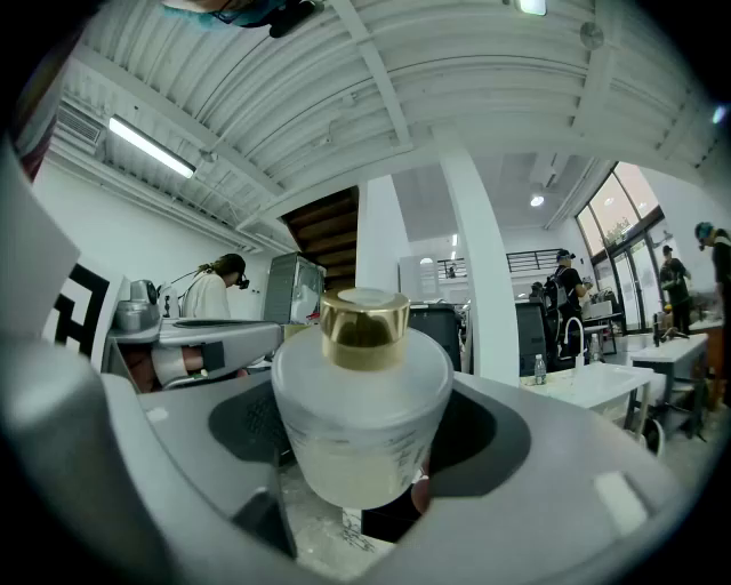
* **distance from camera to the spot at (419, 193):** 450.2 centimetres
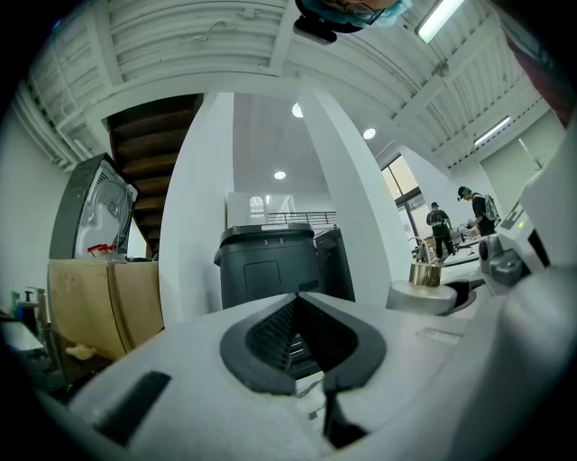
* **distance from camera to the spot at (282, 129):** 367.5 centimetres
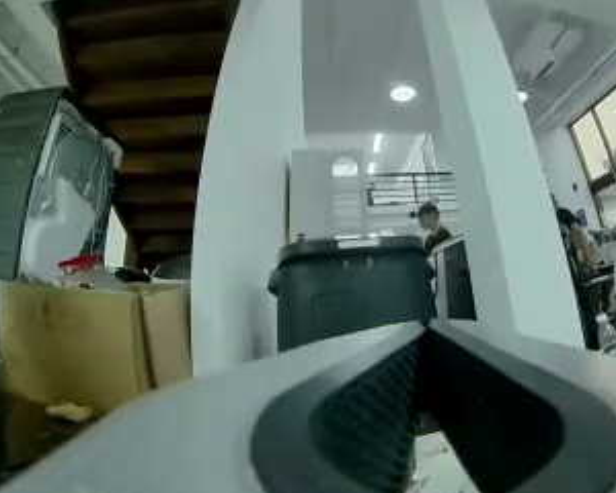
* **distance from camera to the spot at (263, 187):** 155.3 centimetres
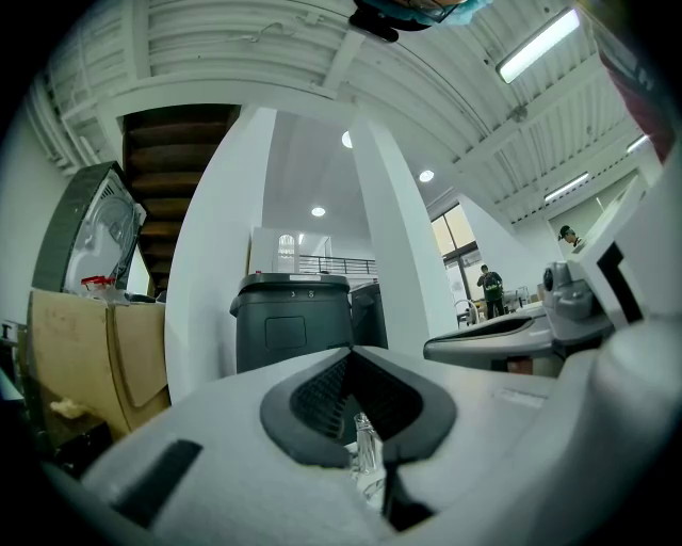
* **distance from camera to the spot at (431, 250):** 64.0 centimetres
